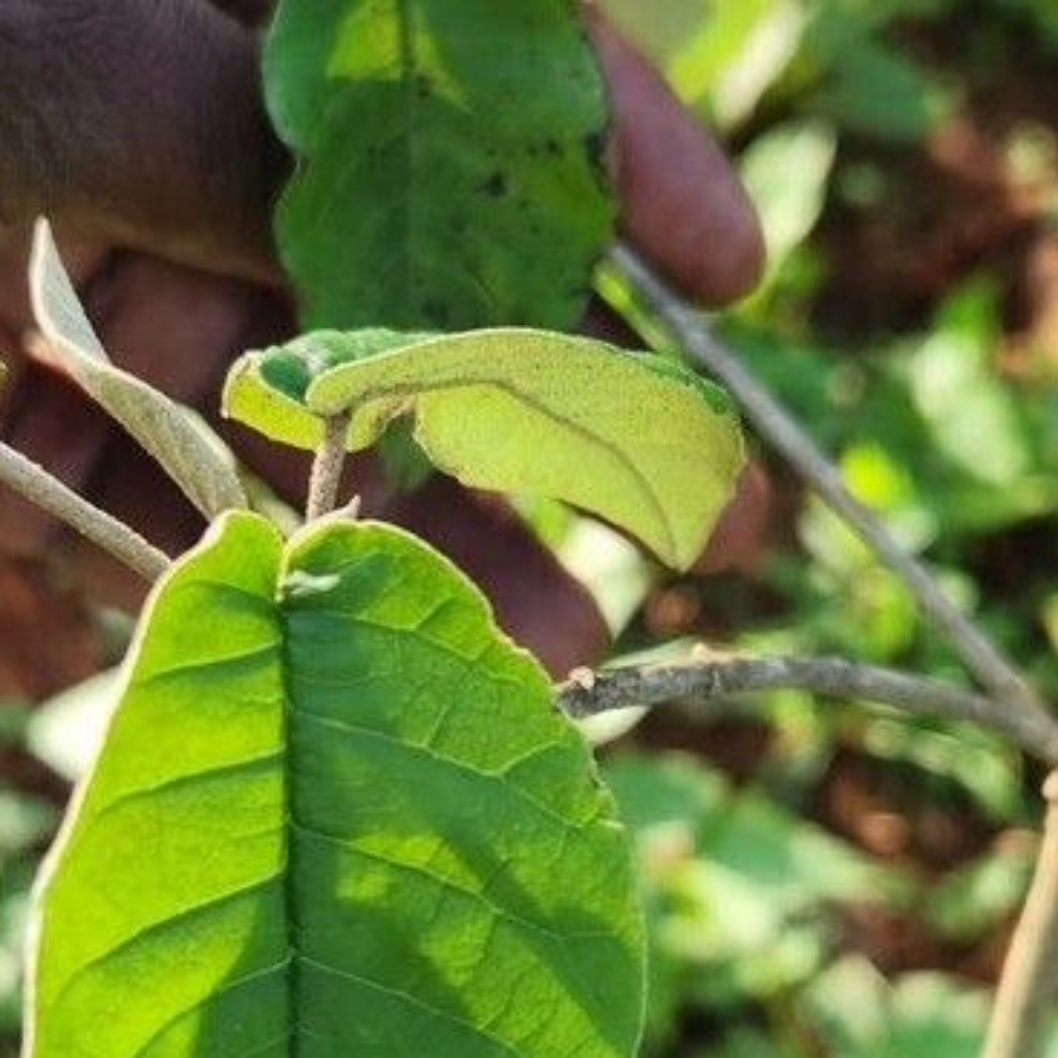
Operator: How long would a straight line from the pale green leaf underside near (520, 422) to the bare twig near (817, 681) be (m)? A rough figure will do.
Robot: 0.04 m.
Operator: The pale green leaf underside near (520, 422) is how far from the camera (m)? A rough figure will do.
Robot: 0.27 m.
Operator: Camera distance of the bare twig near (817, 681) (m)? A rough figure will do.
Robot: 0.29 m.
